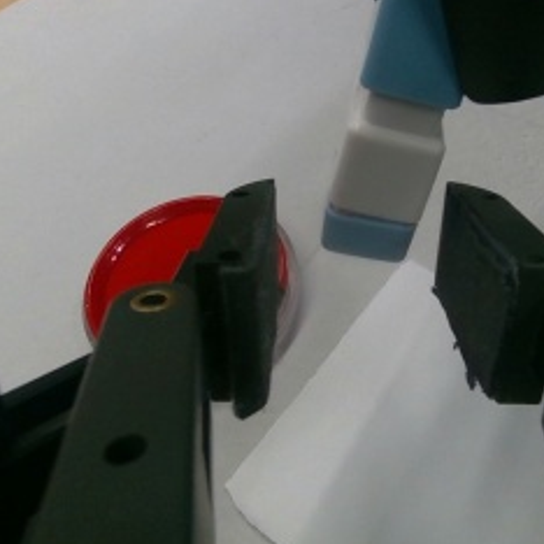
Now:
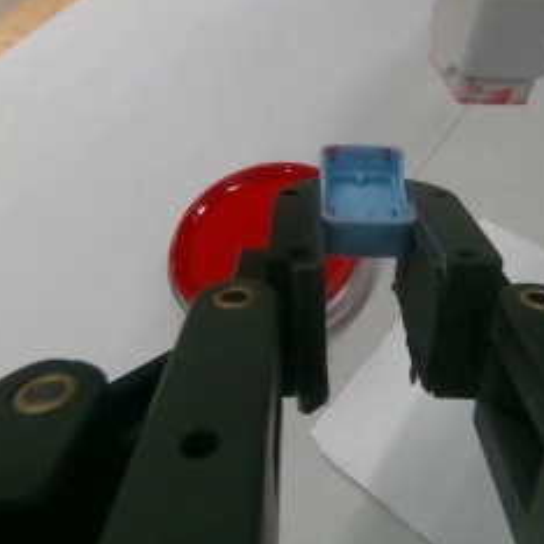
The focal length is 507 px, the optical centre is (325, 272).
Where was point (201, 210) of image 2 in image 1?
[119, 247]
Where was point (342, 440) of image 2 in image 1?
[257, 494]
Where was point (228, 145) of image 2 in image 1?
[157, 173]
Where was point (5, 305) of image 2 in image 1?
out of view
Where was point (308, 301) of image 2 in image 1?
on the gripper
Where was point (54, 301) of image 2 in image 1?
out of view
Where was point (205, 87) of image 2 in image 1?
[137, 110]
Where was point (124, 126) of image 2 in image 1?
[48, 148]
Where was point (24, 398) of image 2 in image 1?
on the gripper
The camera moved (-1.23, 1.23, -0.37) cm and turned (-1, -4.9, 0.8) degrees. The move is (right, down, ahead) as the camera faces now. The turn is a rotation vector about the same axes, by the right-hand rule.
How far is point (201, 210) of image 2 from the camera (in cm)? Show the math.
Same point in image 1: (119, 247)
Lens distortion: small
With the camera's turn undone = (119, 247) rotated by (1, 4.9, -0.8) degrees = (167, 242)
Parallax in x = 167 - 201 = -34 px
Pixels from centre = 167 - 325 = -158 px
Depth = (focal length × move right - pixels from centre × move ahead) / parallax = (507 × (-1.23) - (-158) × (-0.37)) / (-34) = (-623.61 - 58.46) / (-34) = -682.07 / (-34) = 20.1 cm
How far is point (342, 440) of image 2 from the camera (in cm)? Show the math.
Same point in image 1: (257, 494)
Lens distortion: small
With the camera's turn undone = (257, 494) rotated by (1, 4.9, -0.8) degrees = (304, 483)
Parallax in y = 483 - 440 = 43 px
Pixels from centre = 483 - 272 = 211 px
Depth = (focal length × move down - pixels from centre × move ahead) / parallax = (507 × 1.23 - 211 × (-0.37)) / 43 = (623.61 - (-78.07)) / 43 = 701.68 / 43 = 16.3 cm
